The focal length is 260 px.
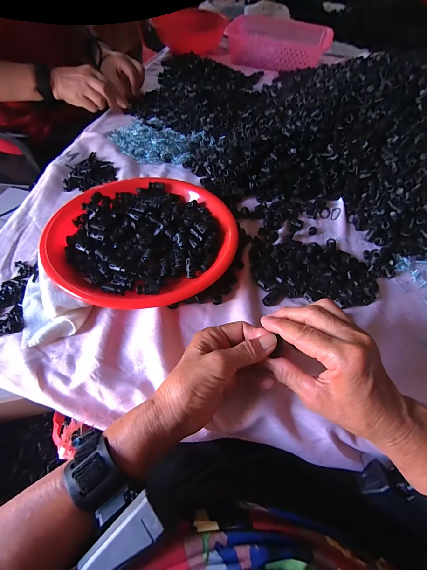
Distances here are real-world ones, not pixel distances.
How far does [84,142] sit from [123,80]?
0.771 ft

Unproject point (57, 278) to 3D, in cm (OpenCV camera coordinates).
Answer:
(-18.6, -0.8, 31.4)

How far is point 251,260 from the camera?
38.6 cm

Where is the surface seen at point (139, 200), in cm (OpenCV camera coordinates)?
(-12.0, -13.7, 42.7)

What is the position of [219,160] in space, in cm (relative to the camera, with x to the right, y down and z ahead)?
(1.0, -22.3, 46.9)

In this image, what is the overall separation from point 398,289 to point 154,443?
0.372 m

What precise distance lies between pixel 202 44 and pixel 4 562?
1.141 meters

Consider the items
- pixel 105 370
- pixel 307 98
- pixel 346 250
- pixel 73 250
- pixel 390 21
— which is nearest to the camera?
pixel 105 370

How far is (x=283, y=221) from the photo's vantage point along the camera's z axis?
1.413 ft

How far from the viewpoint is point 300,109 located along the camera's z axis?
0.529m

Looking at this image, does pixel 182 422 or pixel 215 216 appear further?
pixel 215 216

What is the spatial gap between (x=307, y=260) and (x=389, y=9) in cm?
114.6

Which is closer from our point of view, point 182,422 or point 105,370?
point 182,422

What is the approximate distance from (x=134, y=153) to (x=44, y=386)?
0.425 metres

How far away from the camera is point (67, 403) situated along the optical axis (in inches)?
11.14

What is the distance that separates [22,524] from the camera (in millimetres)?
184

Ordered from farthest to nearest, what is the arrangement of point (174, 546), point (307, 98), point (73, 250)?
point (307, 98), point (73, 250), point (174, 546)

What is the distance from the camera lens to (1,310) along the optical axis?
0.321m

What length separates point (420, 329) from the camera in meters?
0.340

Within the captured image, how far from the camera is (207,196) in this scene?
0.426m

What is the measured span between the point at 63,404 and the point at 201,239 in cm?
25.5

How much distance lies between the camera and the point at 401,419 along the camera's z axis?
218 mm

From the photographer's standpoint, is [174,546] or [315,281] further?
[315,281]
